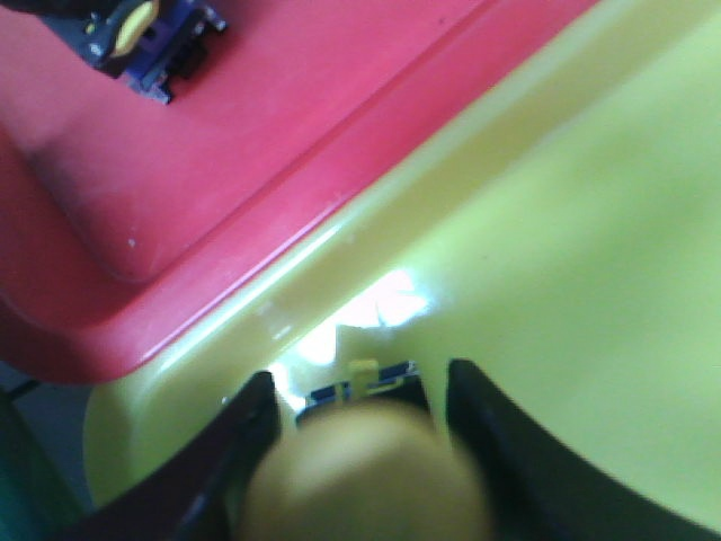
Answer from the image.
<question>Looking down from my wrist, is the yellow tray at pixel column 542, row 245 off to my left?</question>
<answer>no</answer>
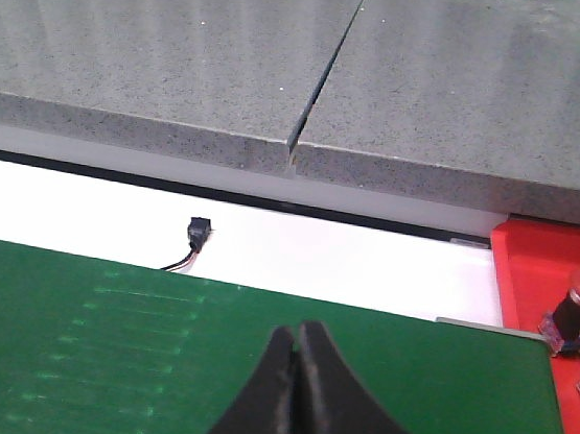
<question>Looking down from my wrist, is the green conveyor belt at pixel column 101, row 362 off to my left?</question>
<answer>yes</answer>
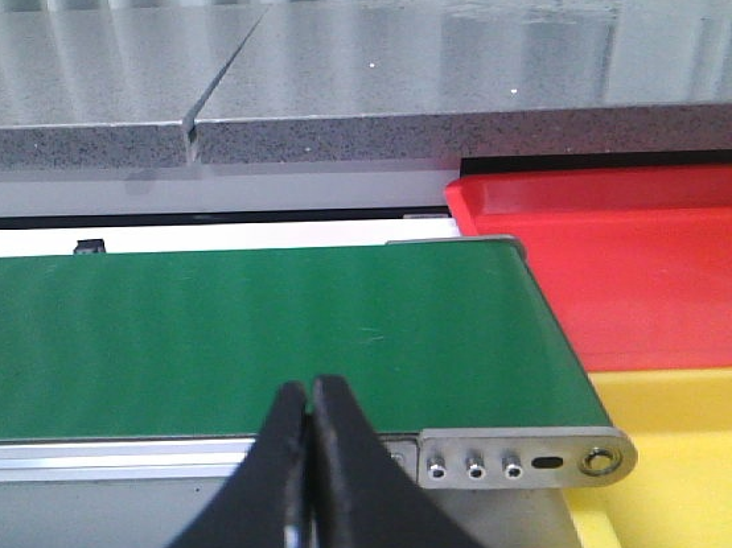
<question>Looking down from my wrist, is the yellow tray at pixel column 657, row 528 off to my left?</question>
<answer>no</answer>
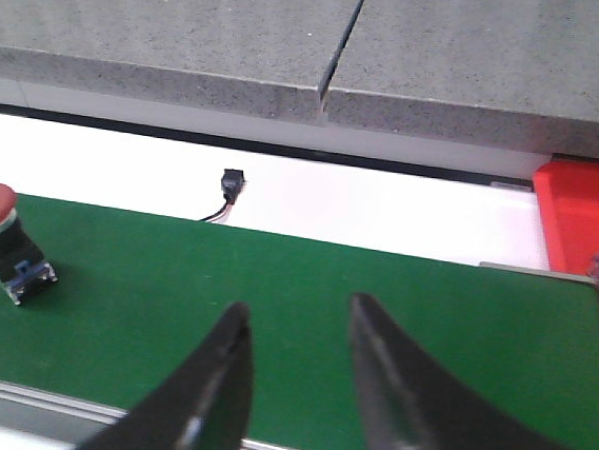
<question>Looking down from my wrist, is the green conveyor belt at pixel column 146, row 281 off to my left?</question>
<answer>yes</answer>
